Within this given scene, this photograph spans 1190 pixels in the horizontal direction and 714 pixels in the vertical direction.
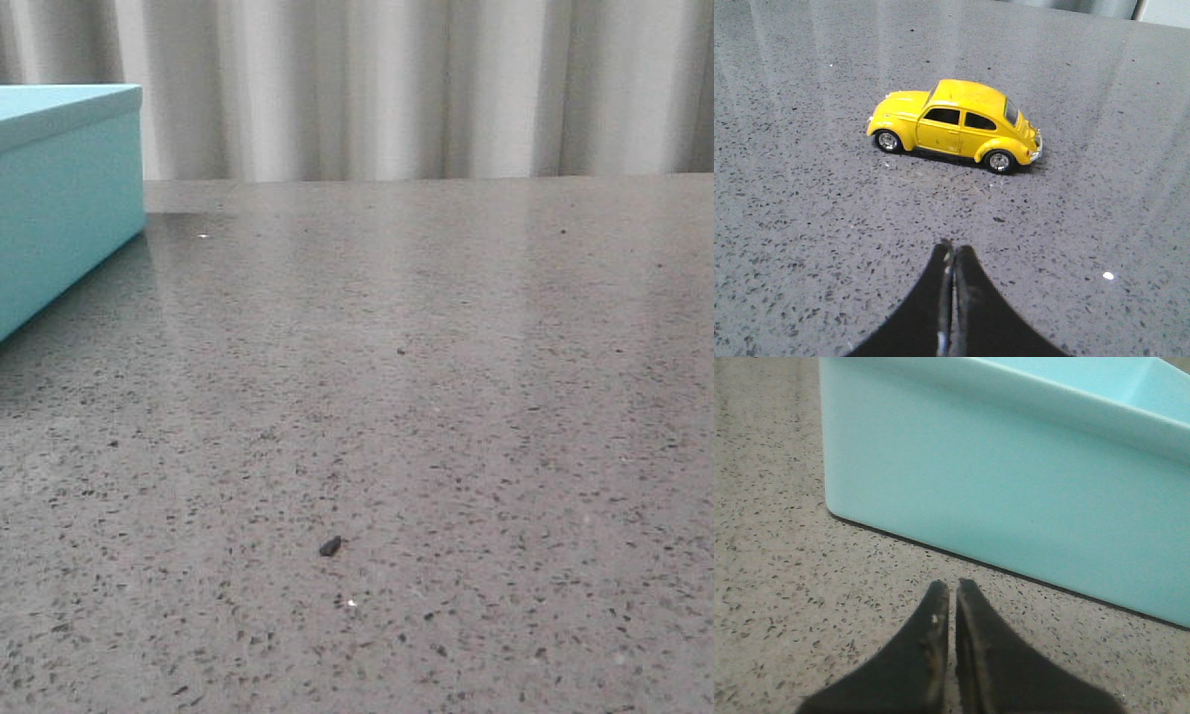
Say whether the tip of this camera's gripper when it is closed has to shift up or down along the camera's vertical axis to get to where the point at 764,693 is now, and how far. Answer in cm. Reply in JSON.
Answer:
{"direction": "down", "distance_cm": 2.7}

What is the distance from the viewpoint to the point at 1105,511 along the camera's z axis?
0.165 meters

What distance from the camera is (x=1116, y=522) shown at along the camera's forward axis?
0.550 feet

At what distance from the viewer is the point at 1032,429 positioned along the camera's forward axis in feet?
0.487

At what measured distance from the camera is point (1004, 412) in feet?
0.481

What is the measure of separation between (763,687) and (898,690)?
100 millimetres

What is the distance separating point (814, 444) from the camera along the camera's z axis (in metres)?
0.265

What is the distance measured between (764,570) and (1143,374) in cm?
41.2

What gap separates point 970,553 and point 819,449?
139mm

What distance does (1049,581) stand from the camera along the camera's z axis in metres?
0.201

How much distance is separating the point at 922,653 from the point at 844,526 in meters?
0.147

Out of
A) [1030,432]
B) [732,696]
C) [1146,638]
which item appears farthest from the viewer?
[1146,638]

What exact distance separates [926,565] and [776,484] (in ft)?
0.336

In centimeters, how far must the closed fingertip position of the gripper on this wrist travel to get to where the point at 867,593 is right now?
6.8

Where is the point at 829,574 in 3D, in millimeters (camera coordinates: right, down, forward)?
(-58, 26, 175)

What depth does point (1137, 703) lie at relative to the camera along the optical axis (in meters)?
0.166

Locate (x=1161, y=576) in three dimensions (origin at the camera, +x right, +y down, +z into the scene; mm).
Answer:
(103, 28, 182)

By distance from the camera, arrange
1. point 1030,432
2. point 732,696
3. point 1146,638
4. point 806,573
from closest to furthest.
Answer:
point 732,696 → point 1030,432 → point 806,573 → point 1146,638

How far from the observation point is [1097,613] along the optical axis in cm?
20.4

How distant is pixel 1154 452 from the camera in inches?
5.70

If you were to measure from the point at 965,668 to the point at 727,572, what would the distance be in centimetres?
12.5

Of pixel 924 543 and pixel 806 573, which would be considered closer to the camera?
pixel 806 573

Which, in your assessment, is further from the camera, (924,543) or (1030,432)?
(924,543)

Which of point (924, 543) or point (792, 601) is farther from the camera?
point (924, 543)

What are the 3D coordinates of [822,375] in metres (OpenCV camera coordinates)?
(-0.054, -0.061, 0.154)

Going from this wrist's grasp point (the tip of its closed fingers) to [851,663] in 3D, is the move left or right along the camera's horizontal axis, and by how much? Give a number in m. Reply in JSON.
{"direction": "left", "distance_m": 0.039}

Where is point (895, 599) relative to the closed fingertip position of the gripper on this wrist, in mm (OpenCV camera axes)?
(-27, 4, 57)
